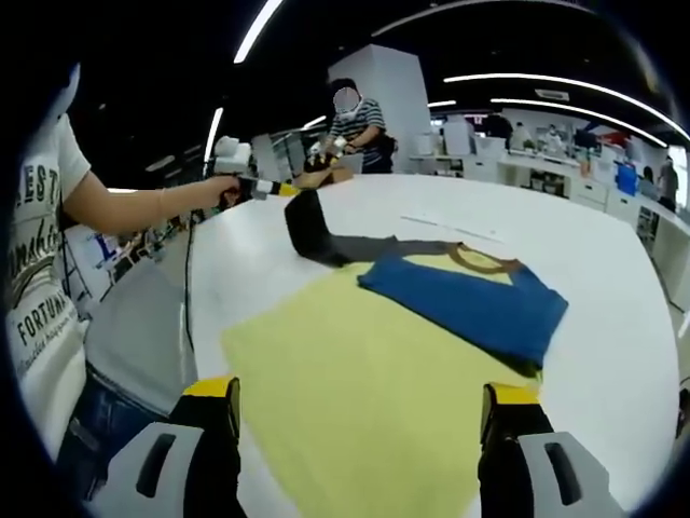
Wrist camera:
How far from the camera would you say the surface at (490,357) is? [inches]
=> That's 8.0 inches.
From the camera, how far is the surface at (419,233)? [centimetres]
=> That's 49.3 centimetres.
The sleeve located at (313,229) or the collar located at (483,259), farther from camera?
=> The sleeve lies farther out.
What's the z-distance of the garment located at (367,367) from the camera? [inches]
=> The camera is 9.1 inches from the garment located at (367,367).
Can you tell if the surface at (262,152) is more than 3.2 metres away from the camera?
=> Yep.
